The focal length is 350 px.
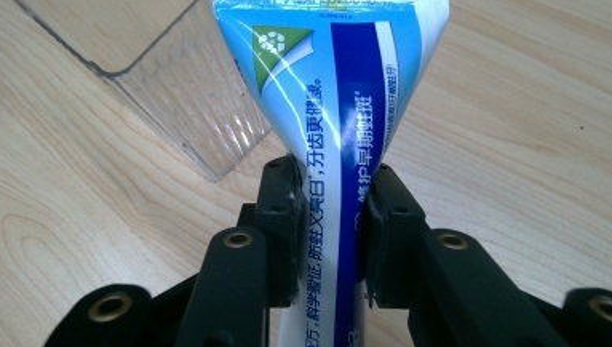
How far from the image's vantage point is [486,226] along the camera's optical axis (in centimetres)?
18.6

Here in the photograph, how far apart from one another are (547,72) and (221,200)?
216mm

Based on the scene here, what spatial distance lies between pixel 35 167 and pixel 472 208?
0.877ft

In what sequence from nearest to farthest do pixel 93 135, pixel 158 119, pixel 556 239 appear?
1. pixel 158 119
2. pixel 556 239
3. pixel 93 135

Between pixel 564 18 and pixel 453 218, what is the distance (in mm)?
165

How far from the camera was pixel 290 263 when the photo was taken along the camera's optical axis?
80 mm

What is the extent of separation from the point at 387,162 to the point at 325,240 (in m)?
0.13

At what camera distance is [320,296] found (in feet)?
0.28

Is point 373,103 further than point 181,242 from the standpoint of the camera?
No

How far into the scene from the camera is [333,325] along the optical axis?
0.09m

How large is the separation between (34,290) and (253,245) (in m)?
0.19

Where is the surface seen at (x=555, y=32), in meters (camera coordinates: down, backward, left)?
(-0.092, -0.232, -0.164)

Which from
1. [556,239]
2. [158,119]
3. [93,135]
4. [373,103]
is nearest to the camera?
[373,103]

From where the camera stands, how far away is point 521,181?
0.637ft

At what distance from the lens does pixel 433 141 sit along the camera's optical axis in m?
0.21

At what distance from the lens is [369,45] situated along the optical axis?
0.261 feet

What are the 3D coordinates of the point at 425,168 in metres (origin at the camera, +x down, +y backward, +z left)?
(-0.003, -0.200, -0.068)

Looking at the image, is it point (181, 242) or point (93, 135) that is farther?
point (93, 135)

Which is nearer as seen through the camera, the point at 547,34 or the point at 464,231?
the point at 464,231

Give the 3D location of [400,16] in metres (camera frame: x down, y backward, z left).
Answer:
(-0.036, -0.080, -0.022)

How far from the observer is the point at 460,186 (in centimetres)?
19.5

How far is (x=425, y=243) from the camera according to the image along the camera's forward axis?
74 millimetres

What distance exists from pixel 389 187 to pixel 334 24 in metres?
0.04
